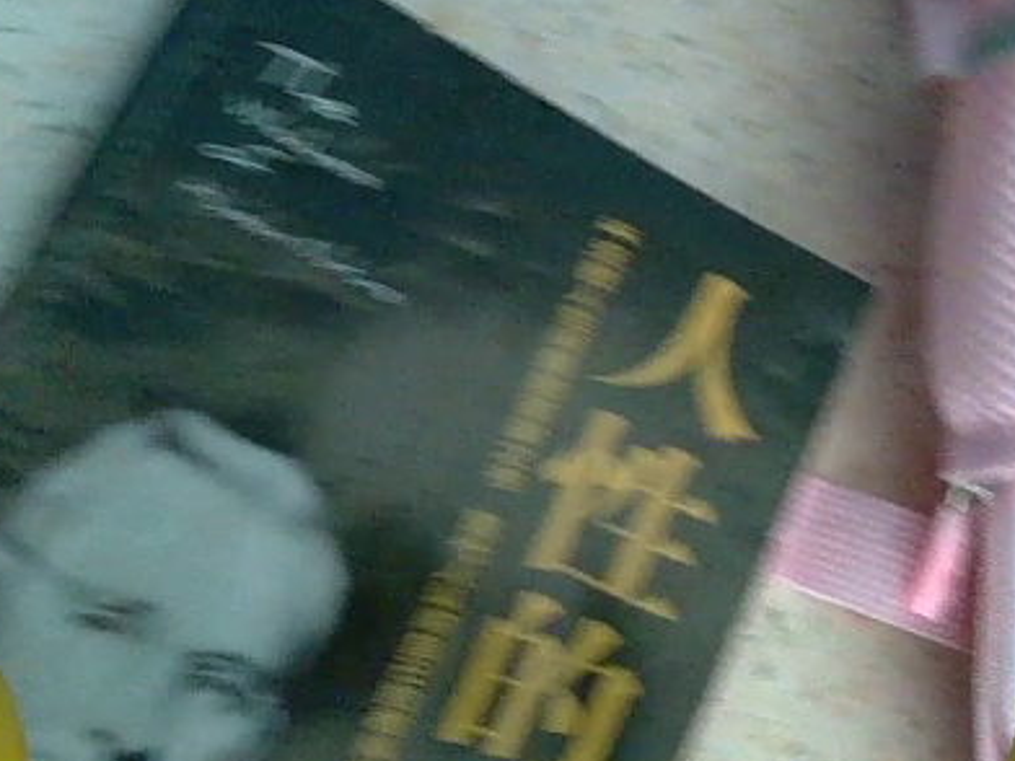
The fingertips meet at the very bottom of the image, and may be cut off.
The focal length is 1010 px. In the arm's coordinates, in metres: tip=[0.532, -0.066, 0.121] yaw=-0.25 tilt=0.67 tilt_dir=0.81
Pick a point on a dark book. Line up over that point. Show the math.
Dark book: pixel (397, 599)
Where the gripper would land: (332, 609)
Error right in the image: about 0.011 m
Error up in the image: about 0.001 m
Image right, in the arm's axes = (cos(yaw), sin(yaw)) = (cos(-0.25), sin(-0.25)) = (0.969, -0.247)
Image up, in the arm's axes = (-sin(yaw), cos(yaw)) = (0.247, 0.969)
Move = error right * image right + error up * image up = 0.011 * (0.969, -0.247) + 0.001 * (0.247, 0.969) = (0.011, -0.002) m
Target = tip + move = (0.532, -0.066) + (0.011, -0.002) = (0.543, -0.068) m
Length of the move = sqrt(0.011^2 + (-0.002)^2) = 0.011 m
Already lined up (within 0.02 m)? 0.011 < 0.02, so yes
